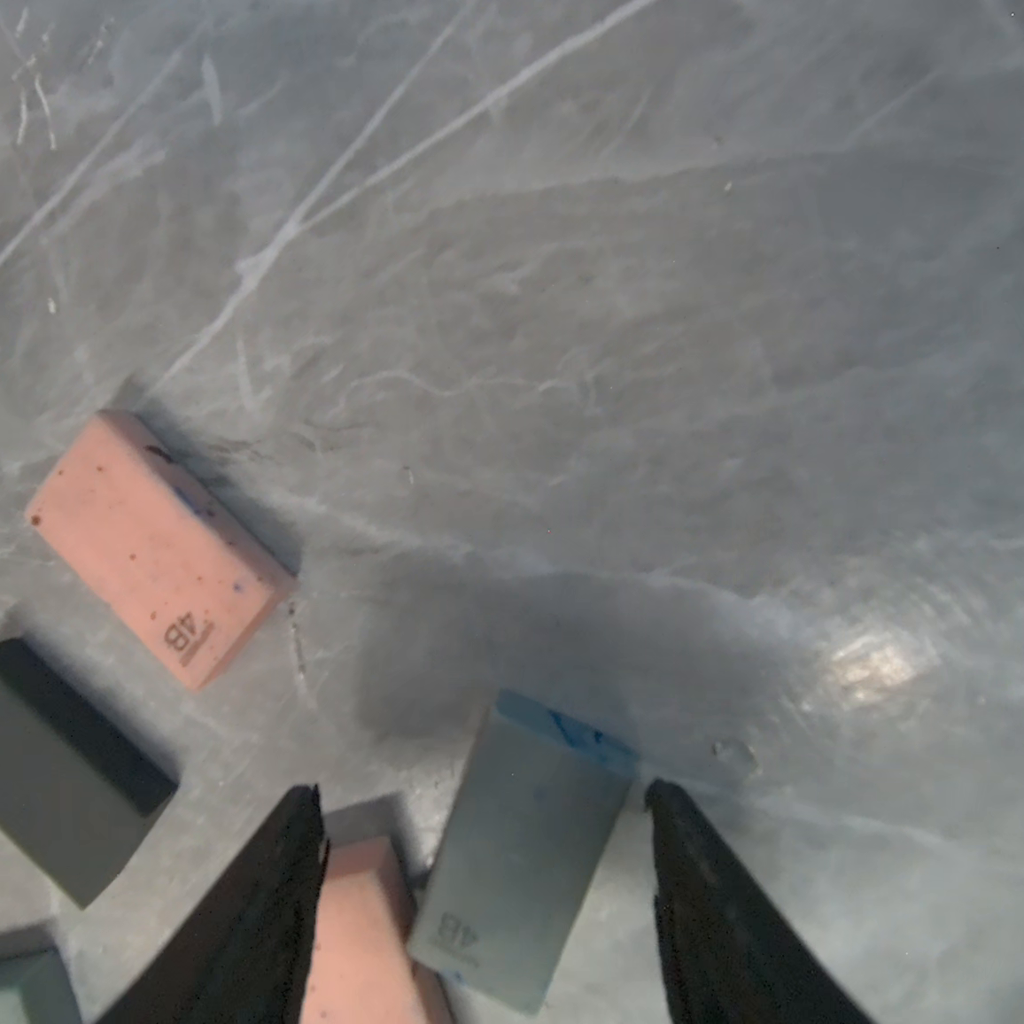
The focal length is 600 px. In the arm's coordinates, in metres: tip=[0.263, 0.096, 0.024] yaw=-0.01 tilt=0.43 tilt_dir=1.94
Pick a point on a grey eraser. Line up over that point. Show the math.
Grey eraser: at (519, 863)
Where the gripper would land: (495, 799)
Gap right in the picture ≈ 0.004 m
Gap up in the picture ≈ -0.010 m
Picture right, in the arm's axes = (cos(yaw), sin(yaw)) = (cos(-0.01), sin(-0.01)) = (1.000, -0.010)
Picture up, in the arm's axes = (-sin(yaw), cos(yaw)) = (0.010, 1.000)
Move = gap right * picture right + gap up * picture up = 0.004 * (1.000, -0.010) + (-0.010) * (0.010, 1.000) = (0.004, -0.010) m
New position = tip + move = (0.263, 0.096) + (0.004, -0.010) = (0.267, 0.086) m
Length of the move = sqrt(0.004^2 + (-0.010)^2) = 0.011 m
Lined up before moving (within 0.02 m)? 0.011 < 0.02, so yes
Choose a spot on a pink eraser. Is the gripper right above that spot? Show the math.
Pink eraser: at (364, 929)
Where the gripper would land: (495, 799)
Gap right in the picture ≈ -0.023 m
Gap up in the picture ≈ -0.024 m
Picture right, in the arm's axes = (cos(yaw), sin(yaw)) = (cos(-0.01), sin(-0.01)) = (1.000, -0.010)
Picture up, in the arm's axes = (-sin(yaw), cos(yaw)) = (0.010, 1.000)
Move = gap right * picture right + gap up * picture up = -0.023 * (1.000, -0.010) + (-0.024) * (0.010, 1.000) = (-0.023, -0.024) m
New position = tip + move = (0.263, 0.096) + (-0.023, -0.024) = (0.240, 0.072) m
Length of the move = sqrt((-0.023)^2 + (-0.024)^2) = 0.033 m
Lined up (within 0.02 m)? 0.033 >= 0.02, so no
